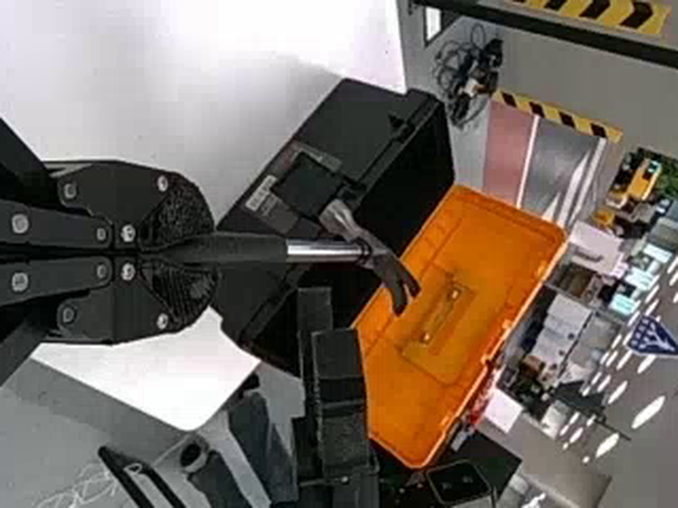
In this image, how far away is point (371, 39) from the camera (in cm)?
60.7

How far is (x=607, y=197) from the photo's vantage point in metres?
9.40

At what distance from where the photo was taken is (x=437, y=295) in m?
0.64

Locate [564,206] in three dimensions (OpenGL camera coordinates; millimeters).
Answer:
(3348, 709, -6622)

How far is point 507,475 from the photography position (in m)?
1.43

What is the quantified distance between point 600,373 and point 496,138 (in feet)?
25.77

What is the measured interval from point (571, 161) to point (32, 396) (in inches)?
229.93

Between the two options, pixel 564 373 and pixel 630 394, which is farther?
pixel 564 373

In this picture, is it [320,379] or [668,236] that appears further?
[668,236]

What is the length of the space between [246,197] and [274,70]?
0.484 ft

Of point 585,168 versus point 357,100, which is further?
point 585,168

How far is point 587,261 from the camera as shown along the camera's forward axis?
9347 millimetres

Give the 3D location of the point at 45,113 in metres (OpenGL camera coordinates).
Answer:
(-0.227, 0.110, -0.365)

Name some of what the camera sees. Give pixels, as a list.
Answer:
- likely head-heavy hammer (346, 223)

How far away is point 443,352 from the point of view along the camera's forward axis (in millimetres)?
591

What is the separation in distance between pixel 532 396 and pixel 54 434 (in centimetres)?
994.7

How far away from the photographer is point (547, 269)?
571mm

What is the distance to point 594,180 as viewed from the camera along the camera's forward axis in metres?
7.55
